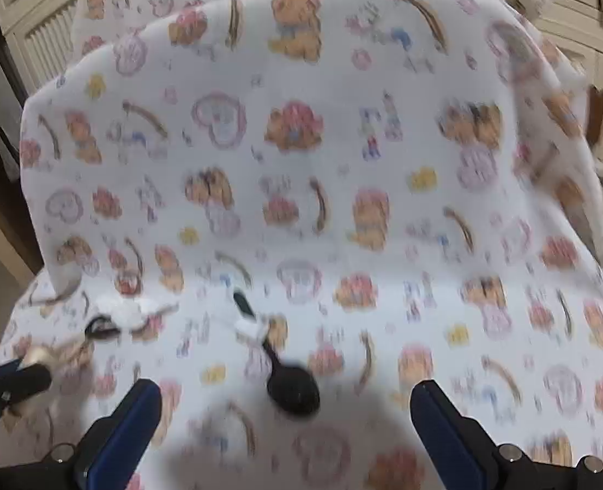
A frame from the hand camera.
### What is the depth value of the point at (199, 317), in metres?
About 0.245 metres

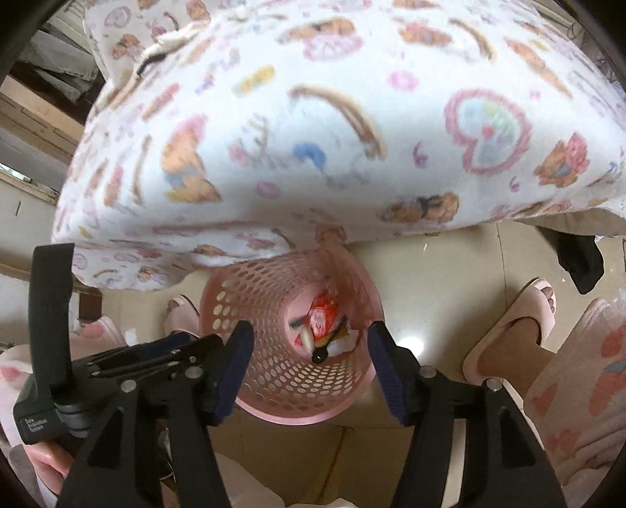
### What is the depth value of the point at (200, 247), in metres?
About 0.169 metres

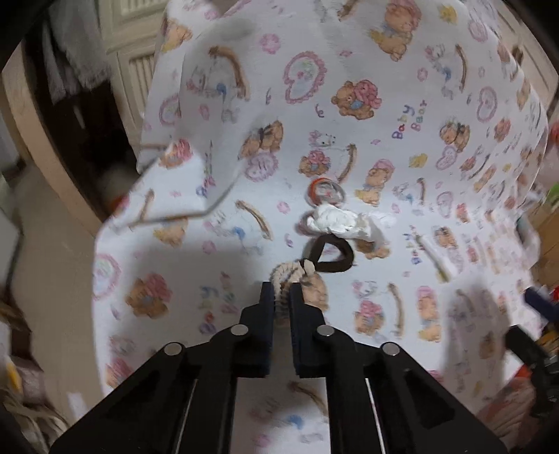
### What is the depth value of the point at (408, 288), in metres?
About 0.141 metres

